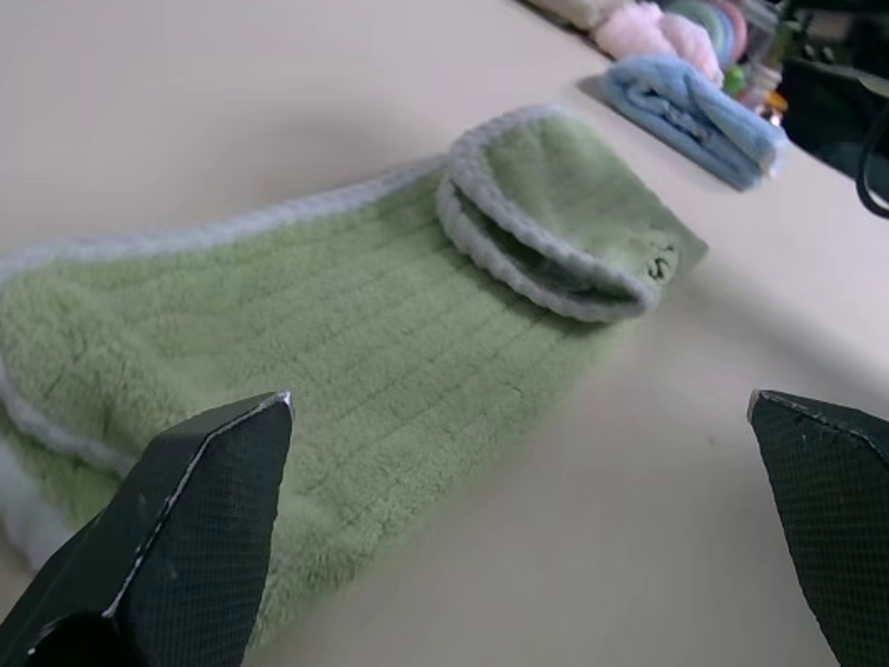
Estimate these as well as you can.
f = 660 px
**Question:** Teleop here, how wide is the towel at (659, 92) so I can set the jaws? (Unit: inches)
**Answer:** 2.3 in

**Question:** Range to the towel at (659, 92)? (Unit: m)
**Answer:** 0.551 m

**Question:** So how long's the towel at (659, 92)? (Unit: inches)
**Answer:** 6.4 in

